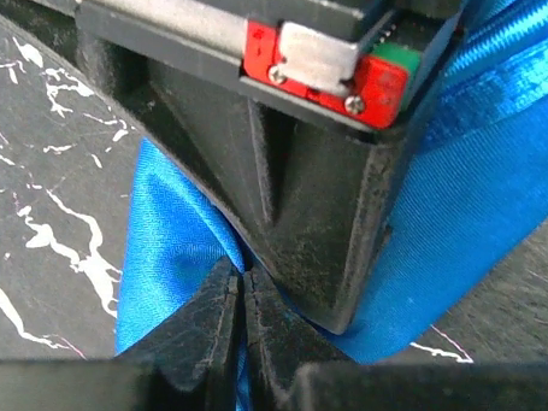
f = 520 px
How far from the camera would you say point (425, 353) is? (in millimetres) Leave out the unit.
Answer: 146
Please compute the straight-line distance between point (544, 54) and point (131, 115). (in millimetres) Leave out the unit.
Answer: 80
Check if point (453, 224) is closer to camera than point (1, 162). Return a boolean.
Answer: True
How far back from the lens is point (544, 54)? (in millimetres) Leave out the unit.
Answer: 97
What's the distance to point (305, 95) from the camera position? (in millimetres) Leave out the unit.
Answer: 64
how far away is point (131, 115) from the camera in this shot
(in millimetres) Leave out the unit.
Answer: 105
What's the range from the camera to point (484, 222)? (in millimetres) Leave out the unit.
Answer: 114
